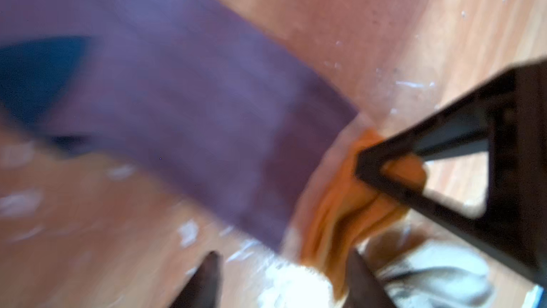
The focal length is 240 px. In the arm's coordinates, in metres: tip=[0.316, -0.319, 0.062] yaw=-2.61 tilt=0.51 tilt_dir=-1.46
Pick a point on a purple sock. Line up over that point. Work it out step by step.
Purple sock: pixel (172, 86)
Going straight down, the gripper lands at: (259, 221)
Error right in the picture ≈ -0.045 m
Error up in the picture ≈ 0.070 m
Picture right, in the arm's axes = (cos(yaw), sin(yaw)) = (cos(-2.61), sin(-2.61)) = (-0.862, -0.507)
Picture up, in the arm's axes = (-sin(yaw), cos(yaw)) = (0.507, -0.862)
Move = error right · picture right + error up · picture up = -0.045 · (-0.862, -0.507) + 0.070 · (0.507, -0.862) = (0.074, -0.038) m
New position = tip + move = (0.316, -0.319) + (0.074, -0.038) = (0.390, -0.357) m
Distance to move = √(0.074² + (-0.038)²) = 0.083 m
Already lined up (within 0.02 m)? 0.083 ≥ 0.02, so no
